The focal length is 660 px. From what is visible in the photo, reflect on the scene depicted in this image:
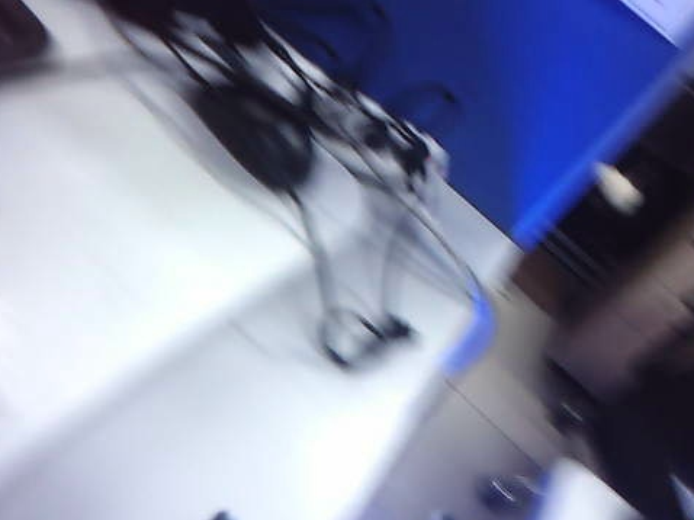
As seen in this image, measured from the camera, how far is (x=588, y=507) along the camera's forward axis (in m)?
0.507

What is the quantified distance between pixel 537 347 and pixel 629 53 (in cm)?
133.3

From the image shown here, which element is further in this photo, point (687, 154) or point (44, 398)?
point (687, 154)

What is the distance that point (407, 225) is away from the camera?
61.8 cm

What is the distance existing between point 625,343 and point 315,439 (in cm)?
138.7

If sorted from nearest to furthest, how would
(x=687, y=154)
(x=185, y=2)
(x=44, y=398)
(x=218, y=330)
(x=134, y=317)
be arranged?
(x=44, y=398) < (x=134, y=317) < (x=218, y=330) < (x=185, y=2) < (x=687, y=154)

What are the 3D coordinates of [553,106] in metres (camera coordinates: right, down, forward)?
(0.199, -0.148, 0.621)

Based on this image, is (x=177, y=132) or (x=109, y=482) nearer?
(x=109, y=482)

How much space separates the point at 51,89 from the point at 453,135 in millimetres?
392

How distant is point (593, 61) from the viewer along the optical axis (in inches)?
23.00

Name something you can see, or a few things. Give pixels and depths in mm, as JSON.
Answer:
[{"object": "bare table", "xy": [111, 343], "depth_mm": 348}]

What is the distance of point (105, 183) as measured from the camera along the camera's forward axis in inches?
16.06

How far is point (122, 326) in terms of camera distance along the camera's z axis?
35.6cm

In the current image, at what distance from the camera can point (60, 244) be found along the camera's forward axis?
1.208 feet

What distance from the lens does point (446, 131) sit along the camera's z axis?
0.689 metres

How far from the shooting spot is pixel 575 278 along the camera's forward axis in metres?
2.092

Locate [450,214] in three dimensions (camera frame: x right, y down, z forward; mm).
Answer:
(108, -48, 676)

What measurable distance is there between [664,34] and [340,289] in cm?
35.1
